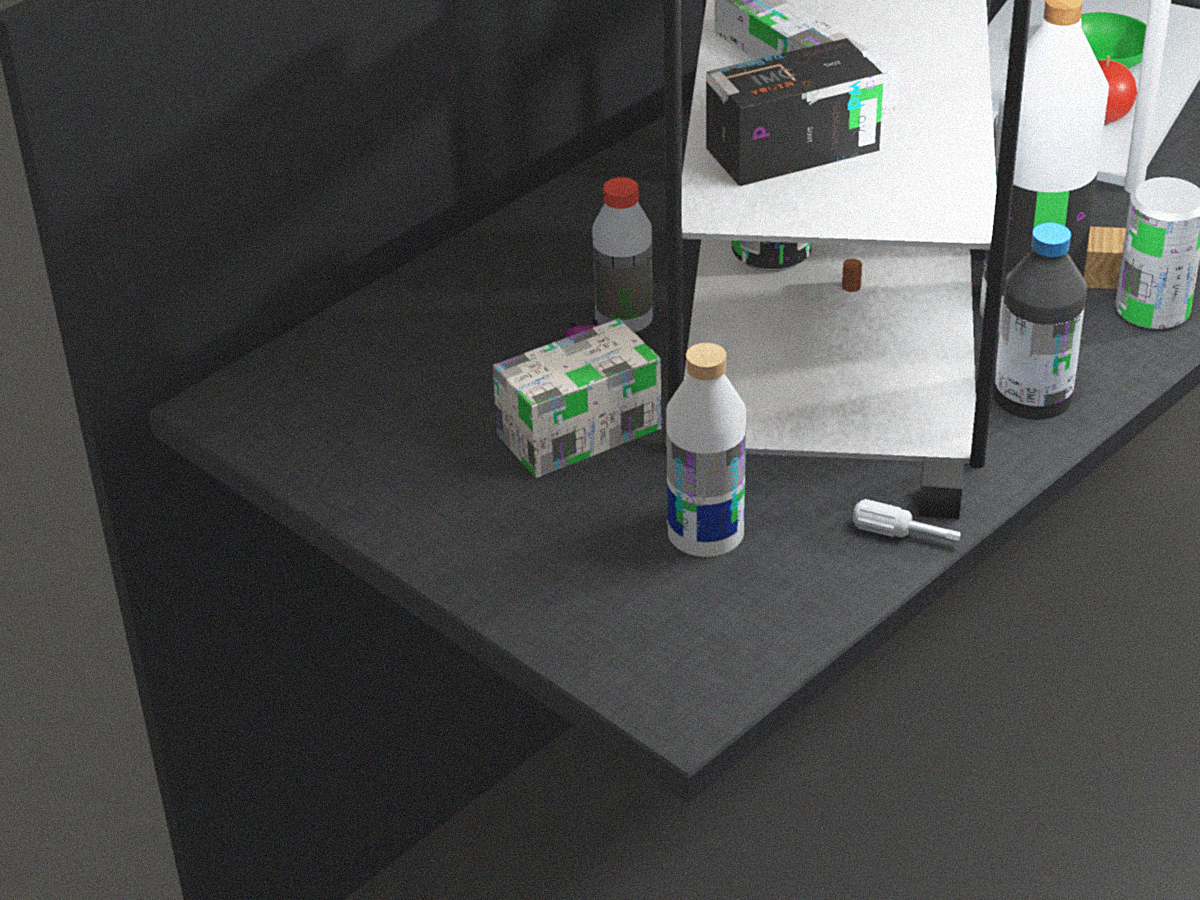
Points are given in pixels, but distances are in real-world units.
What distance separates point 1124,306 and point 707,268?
377mm

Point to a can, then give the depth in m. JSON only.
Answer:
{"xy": [1160, 254], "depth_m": 1.983}

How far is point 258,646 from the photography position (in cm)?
237.3

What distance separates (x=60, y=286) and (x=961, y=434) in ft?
2.546

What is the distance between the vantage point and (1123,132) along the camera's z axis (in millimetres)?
2274

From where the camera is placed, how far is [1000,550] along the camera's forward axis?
123.26 inches

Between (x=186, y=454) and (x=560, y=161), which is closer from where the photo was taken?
(x=186, y=454)

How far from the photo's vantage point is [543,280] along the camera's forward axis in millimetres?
2122

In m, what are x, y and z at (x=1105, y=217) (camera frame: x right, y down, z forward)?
(0.478, -0.220, 2.177)

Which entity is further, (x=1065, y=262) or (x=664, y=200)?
(x=664, y=200)

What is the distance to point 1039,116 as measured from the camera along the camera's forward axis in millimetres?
1890

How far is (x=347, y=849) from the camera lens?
265.1cm

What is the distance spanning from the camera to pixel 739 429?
5.760 feet

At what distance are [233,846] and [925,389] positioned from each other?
0.978 metres

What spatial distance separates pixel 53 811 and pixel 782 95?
1.481 metres

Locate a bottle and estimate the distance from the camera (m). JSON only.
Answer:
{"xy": [1040, 329], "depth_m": 1.884}

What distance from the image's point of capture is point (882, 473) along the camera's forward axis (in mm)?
1894

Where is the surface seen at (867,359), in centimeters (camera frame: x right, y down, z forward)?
(23.3, -7.9, 200.5)

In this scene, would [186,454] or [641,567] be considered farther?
[186,454]
